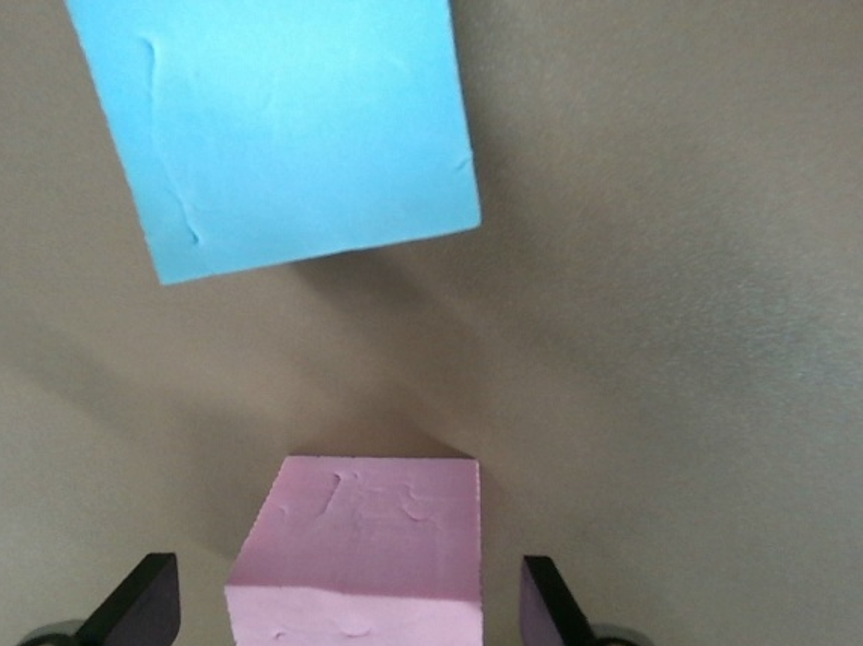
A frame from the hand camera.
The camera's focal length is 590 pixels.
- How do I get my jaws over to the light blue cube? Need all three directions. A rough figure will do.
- left: 1 cm / up: 11 cm / back: 6 cm
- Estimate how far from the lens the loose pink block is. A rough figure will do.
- 14 cm
